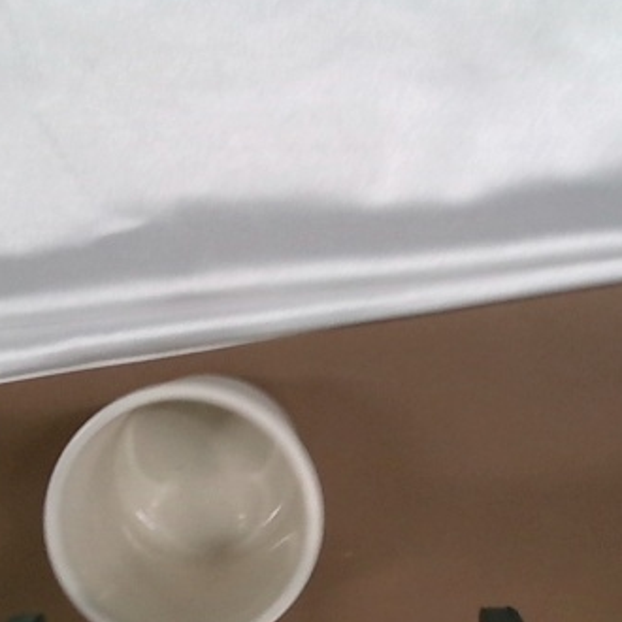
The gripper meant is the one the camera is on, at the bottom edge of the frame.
**what depth is the mug seen at (183, 515) at**
32.5 cm

**The mug seen at (183, 515) sits on which side of the fingers, left or right?**
Left

